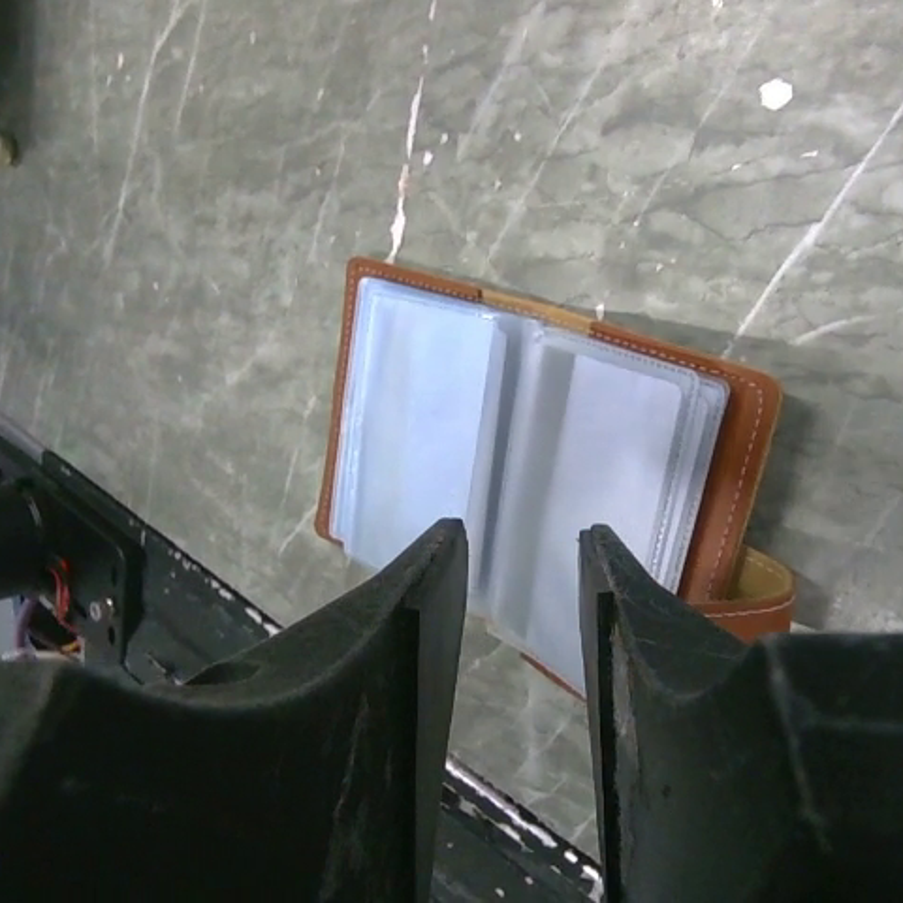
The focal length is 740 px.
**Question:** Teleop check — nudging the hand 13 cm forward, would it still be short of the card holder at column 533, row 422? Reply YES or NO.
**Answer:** NO

